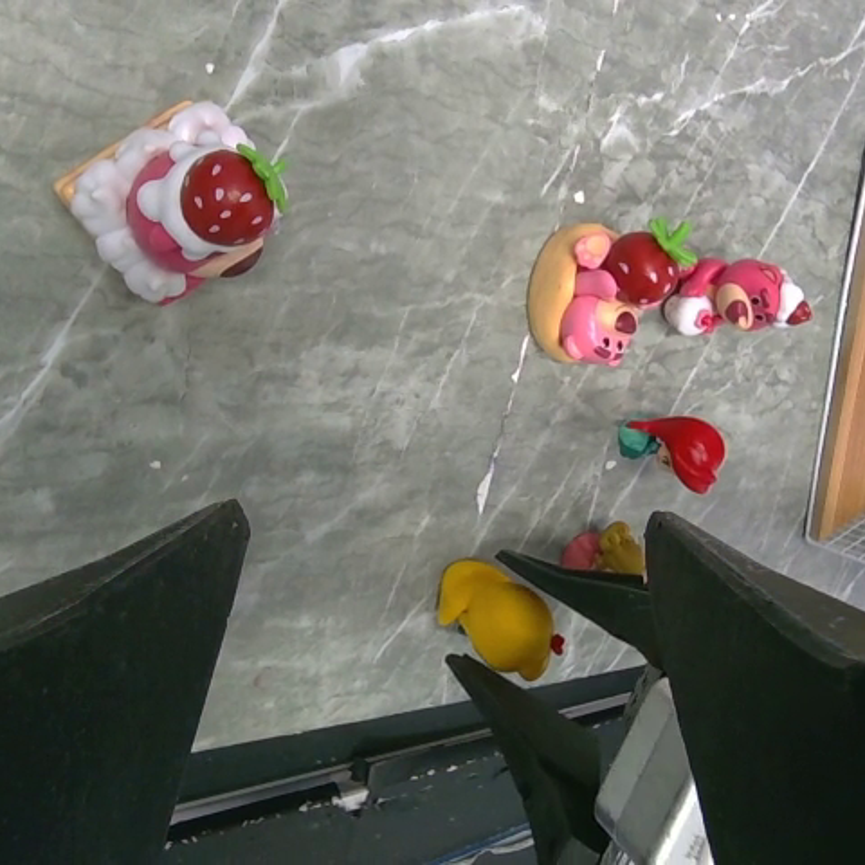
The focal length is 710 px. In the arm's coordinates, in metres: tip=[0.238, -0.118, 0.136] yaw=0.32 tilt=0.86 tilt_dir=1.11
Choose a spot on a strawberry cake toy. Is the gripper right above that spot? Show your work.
Strawberry cake toy: at (181, 202)
Going straight down, the gripper lands at: (224, 399)
Gap right in the picture ~ -0.027 m
Gap up in the picture ~ 0.064 m
Picture right, in the arm's axes = (cos(yaw), sin(yaw)) = (cos(0.32), sin(0.32)) = (0.949, 0.315)
Picture up, in the arm's axes = (-sin(yaw), cos(yaw)) = (-0.315, 0.949)
Move = gap right * picture right + gap up * picture up = -0.027 * (0.949, 0.315) + 0.064 * (-0.315, 0.949) = (-0.046, 0.052) m
Goal = tip + move = (0.238, -0.118) + (-0.046, 0.052) = (0.192, -0.066) m
Length of the move = sqrt((-0.046)**2 + 0.052**2) = 0.069 m
Lined up (within 0.02 m)? 0.069 >= 0.02, so no
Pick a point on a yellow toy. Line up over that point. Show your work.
Yellow toy: at (505, 620)
Going straight down, the gripper lands at: (224, 399)
Gap right in the picture ~ 0.096 m
Gap up in the picture ~ -0.105 m
Picture right, in the arm's axes = (cos(yaw), sin(yaw)) = (cos(0.32), sin(0.32)) = (0.949, 0.315)
Picture up, in the arm's axes = (-sin(yaw), cos(yaw)) = (-0.315, 0.949)
Move = gap right * picture right + gap up * picture up = 0.096 * (0.949, 0.315) + (-0.105) * (-0.315, 0.949) = (0.124, -0.069) m
Goal = tip + move = (0.238, -0.118) + (0.124, -0.069) = (0.362, -0.187) m
Length of the move = sqrt(0.124**2 + (-0.069)**2) = 0.142 m
Lined up already (within 0.02 m)? 0.142 >= 0.02, so no
